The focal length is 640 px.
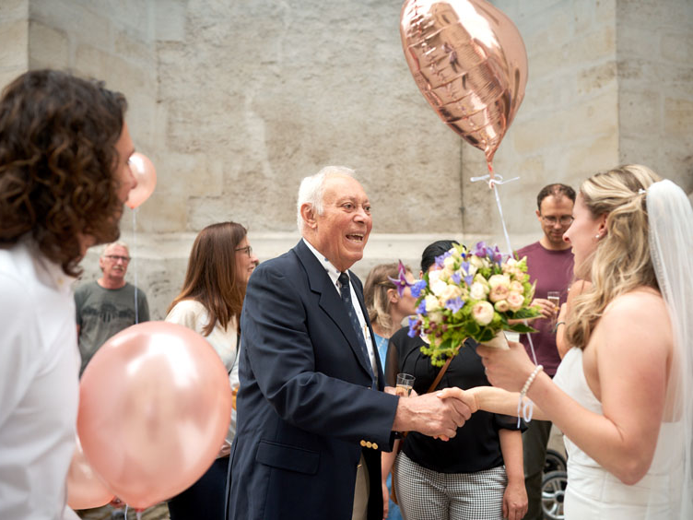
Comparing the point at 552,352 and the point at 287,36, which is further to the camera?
the point at 287,36

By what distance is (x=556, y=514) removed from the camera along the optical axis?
15.0ft

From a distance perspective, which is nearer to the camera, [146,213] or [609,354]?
[609,354]

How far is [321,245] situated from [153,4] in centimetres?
479

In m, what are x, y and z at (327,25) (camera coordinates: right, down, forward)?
(-0.19, -2.35, 6.39)

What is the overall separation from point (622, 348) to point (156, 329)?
1372 mm

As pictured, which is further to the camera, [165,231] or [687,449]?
[165,231]

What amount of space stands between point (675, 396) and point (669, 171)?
12.4 feet

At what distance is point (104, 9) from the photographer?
19.5 ft

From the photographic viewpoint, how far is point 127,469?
156 cm

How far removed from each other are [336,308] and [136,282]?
13.3 ft

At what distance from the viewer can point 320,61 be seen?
6390mm

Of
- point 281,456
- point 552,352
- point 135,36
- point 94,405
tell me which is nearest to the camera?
point 94,405

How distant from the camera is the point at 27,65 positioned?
17.0 ft

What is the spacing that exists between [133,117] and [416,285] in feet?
15.7

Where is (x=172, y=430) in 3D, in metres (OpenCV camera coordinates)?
(-0.43, 0.42, 1.58)

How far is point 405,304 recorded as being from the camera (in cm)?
387

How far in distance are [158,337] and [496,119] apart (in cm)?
207

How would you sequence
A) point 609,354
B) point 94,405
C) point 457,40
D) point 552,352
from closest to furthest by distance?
point 94,405 → point 609,354 → point 457,40 → point 552,352

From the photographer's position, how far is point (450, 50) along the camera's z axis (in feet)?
9.76

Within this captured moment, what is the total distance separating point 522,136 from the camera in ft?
20.0

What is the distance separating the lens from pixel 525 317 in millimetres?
2052

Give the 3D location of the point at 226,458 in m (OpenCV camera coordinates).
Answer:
(-0.62, 1.02, 3.28)
